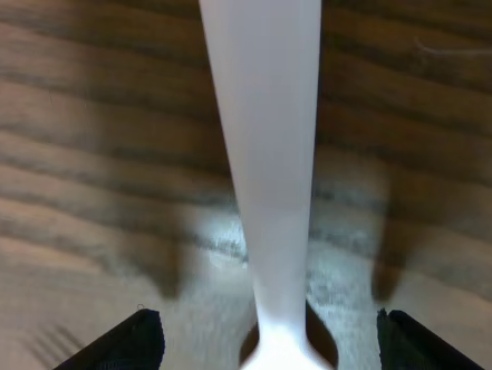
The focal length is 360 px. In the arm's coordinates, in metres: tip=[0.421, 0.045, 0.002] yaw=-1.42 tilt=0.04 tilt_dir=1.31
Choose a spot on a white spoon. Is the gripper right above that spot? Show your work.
White spoon: pixel (261, 31)
Going straight down, the gripper lands at: (262, 330)
Offset right in the picture: about 0.000 m
Offset up in the picture: about 0.071 m
Picture right, in the arm's axes = (cos(yaw), sin(yaw)) = (cos(-1.42), sin(-1.42)) = (0.150, -0.989)
Picture up, in the arm's axes = (-sin(yaw), cos(yaw)) = (0.989, 0.150)
Move = offset right * picture right + offset up * picture up = 0.000 * (0.150, -0.989) + 0.071 * (0.989, 0.150) = (0.070, 0.011) m
Target = tip + move = (0.421, 0.045) + (0.070, 0.011) = (0.491, 0.056) m
Distance to move = sqrt(0.070^2 + 0.011^2) = 0.071 m
Lined up (within 0.02 m)? 0.071 >= 0.02, so no
